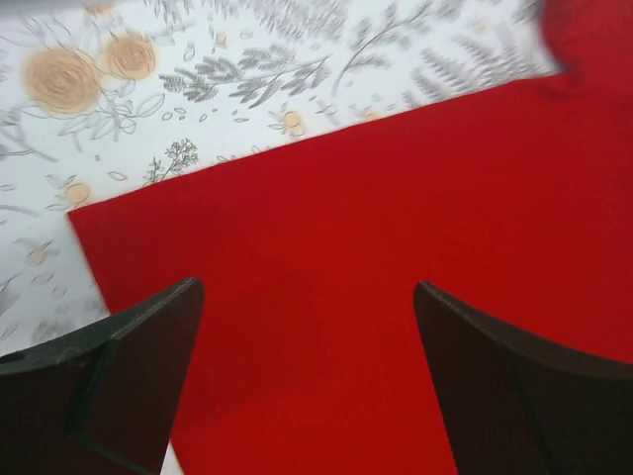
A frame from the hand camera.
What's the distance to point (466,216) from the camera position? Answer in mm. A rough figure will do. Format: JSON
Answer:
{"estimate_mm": 293}
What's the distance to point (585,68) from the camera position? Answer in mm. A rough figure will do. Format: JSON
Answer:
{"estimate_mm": 326}
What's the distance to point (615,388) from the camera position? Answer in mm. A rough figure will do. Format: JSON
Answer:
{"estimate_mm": 51}
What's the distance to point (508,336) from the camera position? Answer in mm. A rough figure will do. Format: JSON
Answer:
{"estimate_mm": 89}
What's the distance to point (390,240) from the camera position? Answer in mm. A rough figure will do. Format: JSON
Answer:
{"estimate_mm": 276}
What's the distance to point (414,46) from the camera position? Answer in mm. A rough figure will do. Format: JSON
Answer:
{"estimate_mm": 285}
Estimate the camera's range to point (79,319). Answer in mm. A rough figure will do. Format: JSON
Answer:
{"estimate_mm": 225}
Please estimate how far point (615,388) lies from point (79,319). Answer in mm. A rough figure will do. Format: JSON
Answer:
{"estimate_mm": 248}
